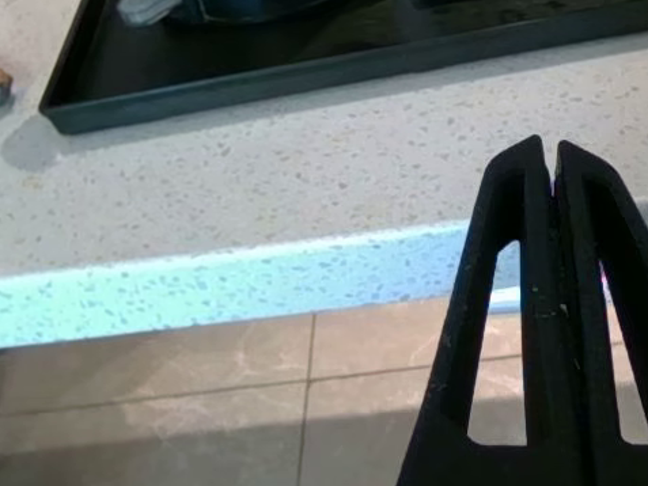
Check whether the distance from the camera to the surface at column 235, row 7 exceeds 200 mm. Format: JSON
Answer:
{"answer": true}
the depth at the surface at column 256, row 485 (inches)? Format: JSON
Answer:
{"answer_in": 51.4}
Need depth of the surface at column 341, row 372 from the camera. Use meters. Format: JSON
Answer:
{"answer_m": 1.394}
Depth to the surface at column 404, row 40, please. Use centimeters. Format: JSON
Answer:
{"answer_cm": 44.5}
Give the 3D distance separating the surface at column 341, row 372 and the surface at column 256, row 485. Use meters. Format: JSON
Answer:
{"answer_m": 0.210}
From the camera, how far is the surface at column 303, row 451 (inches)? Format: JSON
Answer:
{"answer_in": 52.0}
